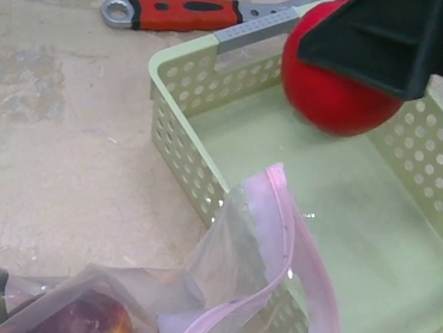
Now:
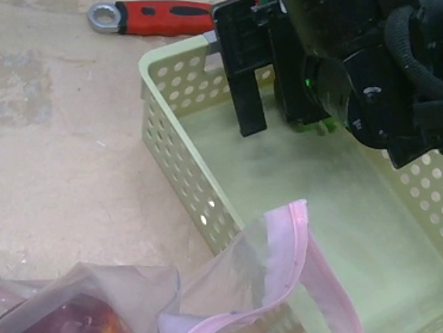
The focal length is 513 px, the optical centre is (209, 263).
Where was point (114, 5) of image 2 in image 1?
[128, 0]
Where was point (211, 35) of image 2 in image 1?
[222, 34]
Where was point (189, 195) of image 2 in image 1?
[200, 196]
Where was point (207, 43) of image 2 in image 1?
[218, 43]
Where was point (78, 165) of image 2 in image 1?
[89, 161]
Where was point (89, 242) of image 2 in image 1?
[100, 240]
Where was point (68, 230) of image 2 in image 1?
[78, 228]
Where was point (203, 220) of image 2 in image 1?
[214, 218]
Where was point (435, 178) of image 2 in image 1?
out of view
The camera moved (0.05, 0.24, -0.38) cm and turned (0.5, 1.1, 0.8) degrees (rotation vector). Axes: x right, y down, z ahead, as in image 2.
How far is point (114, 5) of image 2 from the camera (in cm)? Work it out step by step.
Same point in image 1: (128, 0)
Lens distortion: small
With the camera's turn undone = (128, 0) rotated by (-0.5, -1.1, -0.8) degrees = (115, 6)
Disparity in x = 115 - 114 = 1 px, too small to triangulate
Depth ≈ 47.8 cm
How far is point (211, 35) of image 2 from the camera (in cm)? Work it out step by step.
Same point in image 1: (222, 34)
Lens distortion: small
With the camera's turn undone = (222, 34) rotated by (-0.5, -1.1, -0.8) degrees = (209, 39)
Disparity in y = 39 - 35 = 4 px, too small to triangulate
Depth ≈ 39.6 cm
